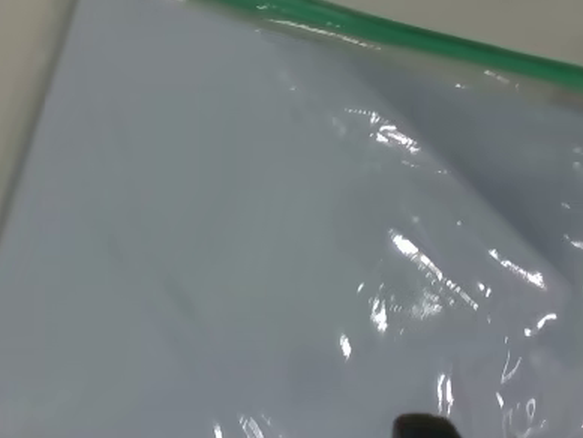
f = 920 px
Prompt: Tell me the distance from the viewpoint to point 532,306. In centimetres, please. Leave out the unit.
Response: 40.8

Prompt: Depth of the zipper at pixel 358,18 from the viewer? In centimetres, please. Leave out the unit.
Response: 42.9

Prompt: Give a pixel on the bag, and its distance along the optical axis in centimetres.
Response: 254,263, 38.9 centimeters

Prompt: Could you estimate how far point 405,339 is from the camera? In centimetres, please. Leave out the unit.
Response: 39.7

